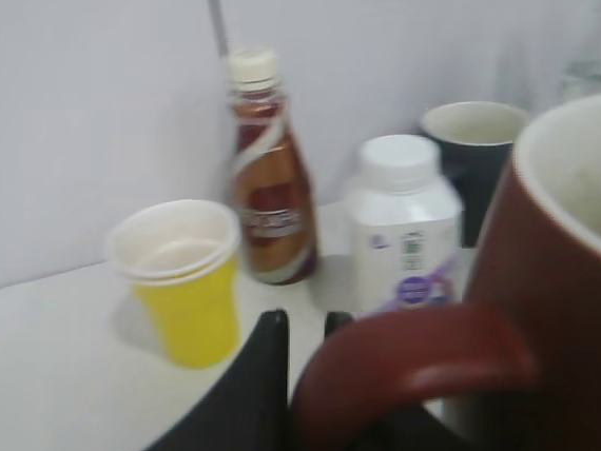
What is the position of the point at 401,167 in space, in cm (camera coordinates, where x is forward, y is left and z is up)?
(28.8, -5.6, 3.3)

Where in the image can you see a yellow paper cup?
[179,280]

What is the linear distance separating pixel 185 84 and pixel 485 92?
1.034ft

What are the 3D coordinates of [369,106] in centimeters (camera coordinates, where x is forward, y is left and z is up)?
(49.2, -6.6, 11.3)

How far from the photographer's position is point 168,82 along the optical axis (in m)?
0.415

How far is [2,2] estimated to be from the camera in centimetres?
35.2

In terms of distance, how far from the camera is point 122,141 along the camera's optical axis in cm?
42.7

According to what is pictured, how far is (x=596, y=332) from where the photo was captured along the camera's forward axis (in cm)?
6.3

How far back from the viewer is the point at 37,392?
32.3 centimetres

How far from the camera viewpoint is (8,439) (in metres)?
0.295

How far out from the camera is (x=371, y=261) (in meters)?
0.312

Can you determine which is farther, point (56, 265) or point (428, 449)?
point (56, 265)

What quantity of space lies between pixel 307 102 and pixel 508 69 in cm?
23.2

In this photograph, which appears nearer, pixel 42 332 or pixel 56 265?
pixel 42 332

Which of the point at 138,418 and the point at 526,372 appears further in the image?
the point at 138,418

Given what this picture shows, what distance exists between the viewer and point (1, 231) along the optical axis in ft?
1.390

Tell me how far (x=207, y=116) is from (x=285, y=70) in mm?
78

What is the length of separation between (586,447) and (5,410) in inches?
13.14

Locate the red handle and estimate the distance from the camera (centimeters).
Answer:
(409,370), 6.8 centimeters
